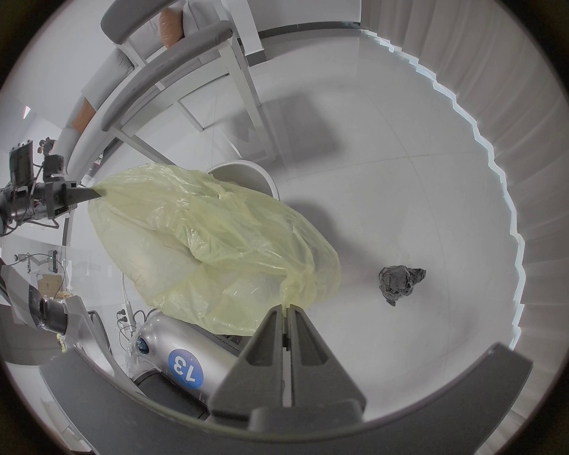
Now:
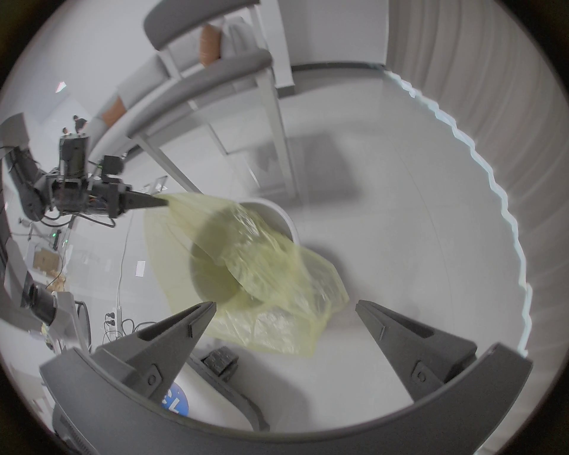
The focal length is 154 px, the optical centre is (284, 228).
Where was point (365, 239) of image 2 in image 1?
[349, 192]
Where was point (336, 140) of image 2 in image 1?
[313, 100]
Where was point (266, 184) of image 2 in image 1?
[248, 153]
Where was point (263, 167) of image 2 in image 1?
[241, 136]
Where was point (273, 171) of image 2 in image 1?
[252, 138]
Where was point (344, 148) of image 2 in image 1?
[321, 107]
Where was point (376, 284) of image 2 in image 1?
[364, 233]
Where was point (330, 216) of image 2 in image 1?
[313, 173]
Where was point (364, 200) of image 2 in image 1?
[344, 155]
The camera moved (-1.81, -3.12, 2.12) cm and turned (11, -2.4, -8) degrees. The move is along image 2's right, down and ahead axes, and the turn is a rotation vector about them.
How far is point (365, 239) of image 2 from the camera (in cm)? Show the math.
Same point in image 1: (349, 192)
Lens distortion: too large to triangulate
Depth by eye ≈ 46.7 cm
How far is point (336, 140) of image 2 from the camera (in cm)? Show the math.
Same point in image 1: (313, 100)
Lens distortion: too large to triangulate
Depth by eye ≈ 66.5 cm
